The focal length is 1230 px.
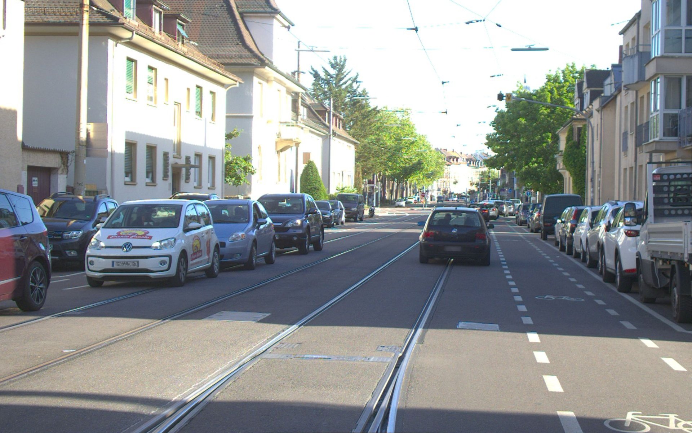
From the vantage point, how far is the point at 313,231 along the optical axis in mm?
32674

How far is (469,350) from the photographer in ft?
42.0

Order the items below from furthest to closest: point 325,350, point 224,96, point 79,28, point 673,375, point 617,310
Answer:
point 224,96
point 79,28
point 617,310
point 325,350
point 673,375

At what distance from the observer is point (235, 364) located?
11.4 meters

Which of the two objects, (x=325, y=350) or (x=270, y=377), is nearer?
(x=270, y=377)

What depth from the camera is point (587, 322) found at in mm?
16327

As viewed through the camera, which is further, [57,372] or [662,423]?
[57,372]

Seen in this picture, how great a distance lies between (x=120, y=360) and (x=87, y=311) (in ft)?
15.3

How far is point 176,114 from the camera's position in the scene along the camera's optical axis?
154 ft

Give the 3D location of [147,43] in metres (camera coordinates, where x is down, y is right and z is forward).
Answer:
(-5.82, -6.82, 42.99)

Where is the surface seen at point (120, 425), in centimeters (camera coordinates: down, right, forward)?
(143, -150, 830)

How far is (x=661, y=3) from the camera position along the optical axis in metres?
47.5

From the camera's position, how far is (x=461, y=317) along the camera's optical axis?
1646 cm

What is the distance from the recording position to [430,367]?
1137cm

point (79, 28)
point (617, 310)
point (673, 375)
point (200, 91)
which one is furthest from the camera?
point (200, 91)

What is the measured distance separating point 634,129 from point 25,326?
145 feet

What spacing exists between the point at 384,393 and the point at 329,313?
6.81 metres

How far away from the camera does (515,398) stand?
976cm

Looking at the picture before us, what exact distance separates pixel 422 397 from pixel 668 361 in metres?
3.86

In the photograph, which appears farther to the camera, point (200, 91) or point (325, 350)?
point (200, 91)

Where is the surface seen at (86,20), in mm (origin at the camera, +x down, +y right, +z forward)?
(-6091, -8225, 39485)

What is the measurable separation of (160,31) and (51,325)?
33889mm

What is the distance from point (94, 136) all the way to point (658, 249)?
21286 millimetres
